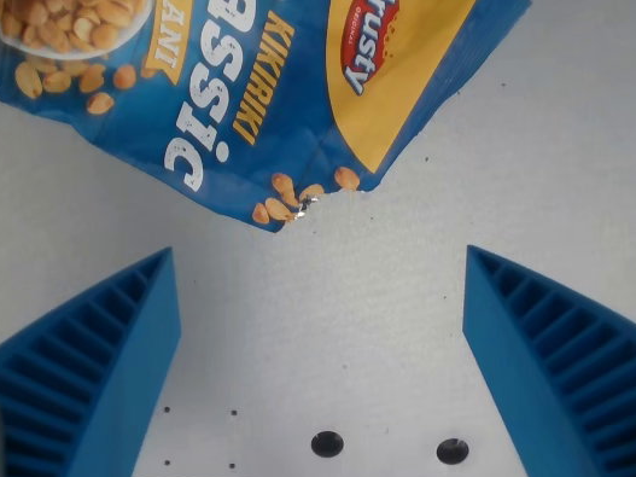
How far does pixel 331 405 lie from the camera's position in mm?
388

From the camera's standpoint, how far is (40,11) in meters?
0.30

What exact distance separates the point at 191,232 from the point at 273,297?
0.05 meters

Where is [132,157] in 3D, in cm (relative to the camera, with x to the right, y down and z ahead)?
(-8.1, -3.5, 32.1)

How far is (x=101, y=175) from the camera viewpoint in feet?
1.11

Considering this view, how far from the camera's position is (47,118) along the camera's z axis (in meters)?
0.33

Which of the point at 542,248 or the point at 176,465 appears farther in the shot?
the point at 176,465

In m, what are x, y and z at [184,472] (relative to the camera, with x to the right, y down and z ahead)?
(-0.075, 0.131, 0.407)

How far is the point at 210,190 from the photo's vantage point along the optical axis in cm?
31.7

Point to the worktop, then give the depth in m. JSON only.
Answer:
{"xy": [333, 323], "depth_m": 0.369}

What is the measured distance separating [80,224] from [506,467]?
0.857 ft

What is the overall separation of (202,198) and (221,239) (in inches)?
1.43

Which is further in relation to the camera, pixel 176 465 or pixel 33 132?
pixel 176 465

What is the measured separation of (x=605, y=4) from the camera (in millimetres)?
308

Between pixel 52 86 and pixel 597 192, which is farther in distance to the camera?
pixel 597 192

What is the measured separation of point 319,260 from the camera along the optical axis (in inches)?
13.98

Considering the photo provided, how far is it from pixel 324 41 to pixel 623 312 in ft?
0.67

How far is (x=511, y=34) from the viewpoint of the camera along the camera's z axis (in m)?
0.31
